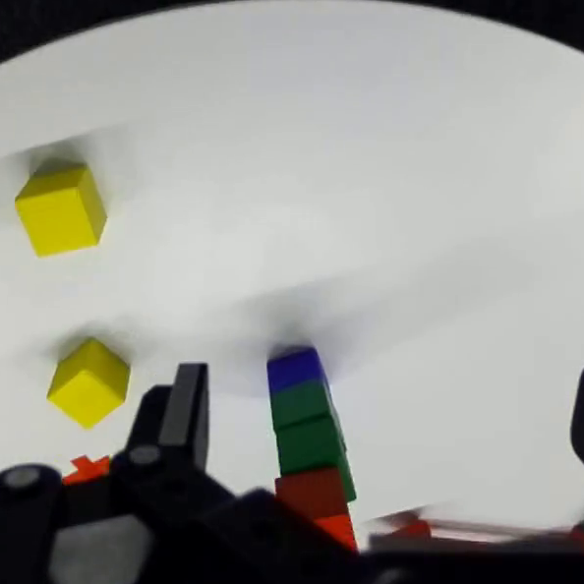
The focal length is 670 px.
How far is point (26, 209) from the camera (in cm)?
50.4
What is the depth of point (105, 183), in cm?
54.9
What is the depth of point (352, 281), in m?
0.606
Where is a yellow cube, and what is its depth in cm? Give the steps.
Location: (58, 204)
Edge pixels: (48, 173), (73, 249)
Span in the image = √((73 − 48)² + (249 − 173)²) = 80 px
Actual span ≈ 6.2 cm
Distance = focal length × actual span ÷ span in the image = 670 × 6.2 ÷ 80 = 51.9 cm
